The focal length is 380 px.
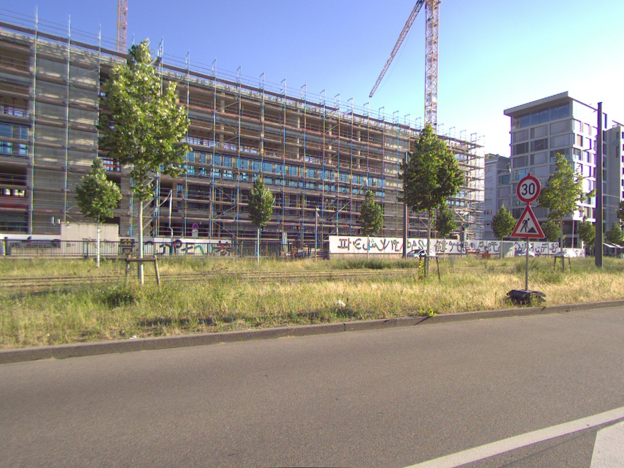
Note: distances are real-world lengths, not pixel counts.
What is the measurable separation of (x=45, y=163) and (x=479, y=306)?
4024 centimetres

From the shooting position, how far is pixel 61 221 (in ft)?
107

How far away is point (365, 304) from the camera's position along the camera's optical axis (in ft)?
25.7

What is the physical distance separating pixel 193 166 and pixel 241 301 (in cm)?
3958

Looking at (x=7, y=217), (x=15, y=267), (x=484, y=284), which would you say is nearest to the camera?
(x=484, y=284)

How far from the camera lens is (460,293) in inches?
400

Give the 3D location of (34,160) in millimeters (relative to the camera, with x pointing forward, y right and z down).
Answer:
(36600, -26558, -6727)

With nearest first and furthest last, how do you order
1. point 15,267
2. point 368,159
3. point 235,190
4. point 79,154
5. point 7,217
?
point 15,267 → point 7,217 → point 79,154 → point 235,190 → point 368,159

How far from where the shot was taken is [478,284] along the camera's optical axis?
11808 mm

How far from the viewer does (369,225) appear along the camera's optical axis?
33.2 meters

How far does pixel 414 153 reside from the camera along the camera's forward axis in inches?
540

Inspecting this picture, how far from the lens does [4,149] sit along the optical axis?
114ft

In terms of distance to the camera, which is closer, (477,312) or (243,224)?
(477,312)

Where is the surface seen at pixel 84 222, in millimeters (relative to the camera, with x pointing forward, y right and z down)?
(33561, -20031, -948)

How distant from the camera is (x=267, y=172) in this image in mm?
49264

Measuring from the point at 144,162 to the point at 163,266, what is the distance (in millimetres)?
12822

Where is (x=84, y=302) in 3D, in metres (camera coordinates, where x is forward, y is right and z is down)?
(7.60, -4.55, 1.32)

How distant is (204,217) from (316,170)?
688 inches

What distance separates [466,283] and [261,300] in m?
7.36

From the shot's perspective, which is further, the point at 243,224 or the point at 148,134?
the point at 243,224

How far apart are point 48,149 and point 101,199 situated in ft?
71.8

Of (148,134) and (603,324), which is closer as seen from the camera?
(603,324)

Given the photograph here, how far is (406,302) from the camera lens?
26.8 ft
